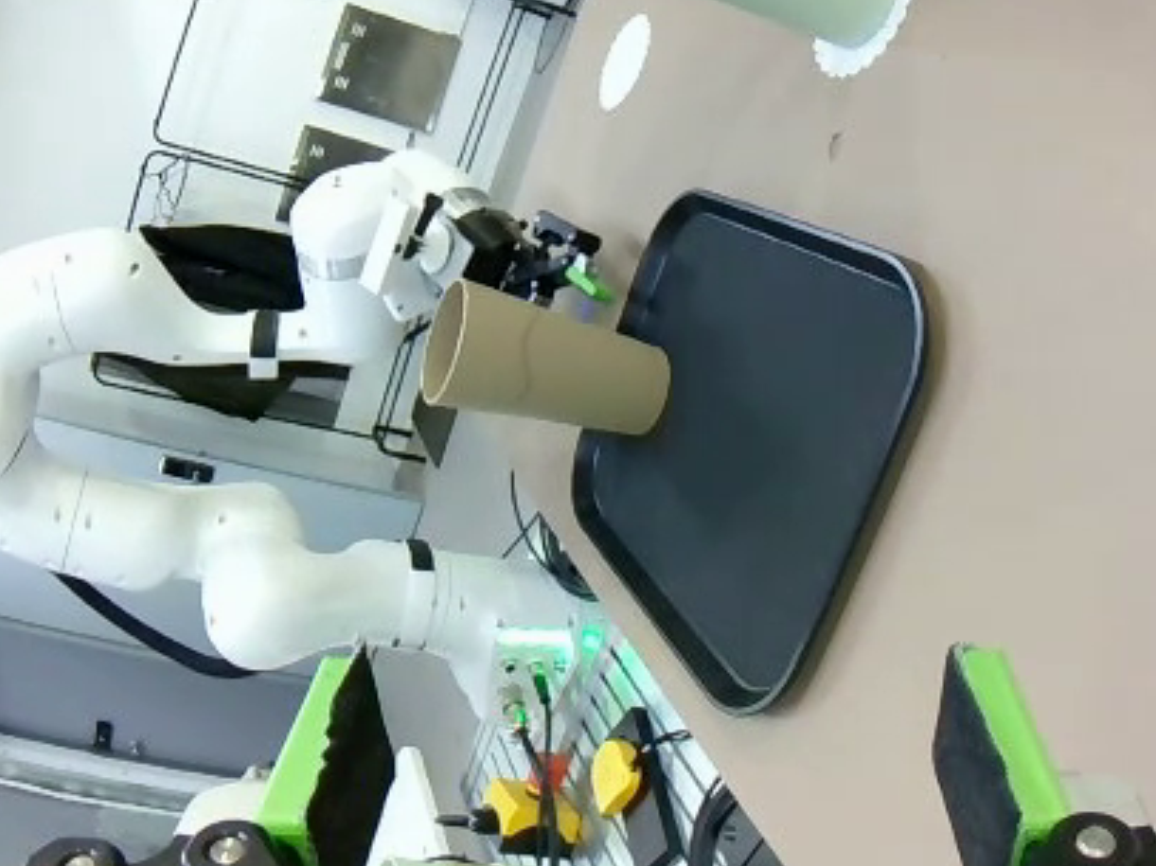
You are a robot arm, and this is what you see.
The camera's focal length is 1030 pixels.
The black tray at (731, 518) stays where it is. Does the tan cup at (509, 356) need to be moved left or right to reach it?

Right

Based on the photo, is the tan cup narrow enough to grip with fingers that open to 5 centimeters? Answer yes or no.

No

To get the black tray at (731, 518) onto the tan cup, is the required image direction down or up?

Up

